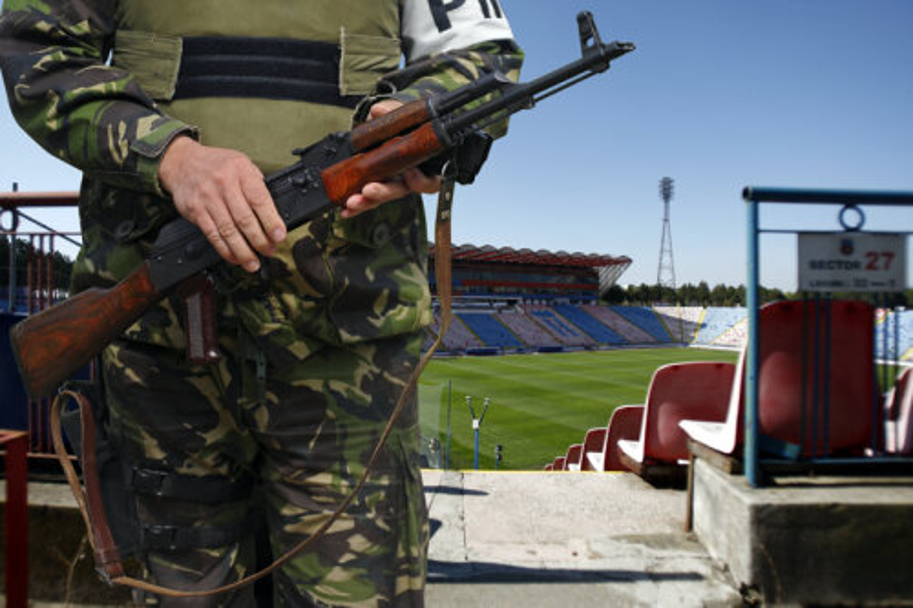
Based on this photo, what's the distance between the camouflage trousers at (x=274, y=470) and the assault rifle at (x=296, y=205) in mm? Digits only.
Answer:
331
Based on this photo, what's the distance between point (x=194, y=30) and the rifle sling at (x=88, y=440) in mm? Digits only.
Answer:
565
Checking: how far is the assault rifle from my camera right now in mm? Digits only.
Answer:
751
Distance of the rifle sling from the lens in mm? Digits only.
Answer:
825
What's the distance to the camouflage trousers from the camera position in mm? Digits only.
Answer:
753
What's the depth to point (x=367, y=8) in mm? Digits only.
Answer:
794
